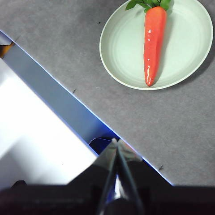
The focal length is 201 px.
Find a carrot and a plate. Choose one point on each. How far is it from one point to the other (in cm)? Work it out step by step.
Carrot: at (154, 42), depth ≈ 34.8 cm
Plate: at (186, 49), depth ≈ 35.6 cm
Gap in the image plane ≈ 5.8 cm
Depth gap = 35.6 - 34.8 = 0.8 cm
Total distance = √(gap in the image plane² + depth gap²) = √(5.8² + 0.8²) = 5.9 cm
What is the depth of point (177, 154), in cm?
31.6
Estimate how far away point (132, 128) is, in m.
0.348
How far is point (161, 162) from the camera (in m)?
0.320
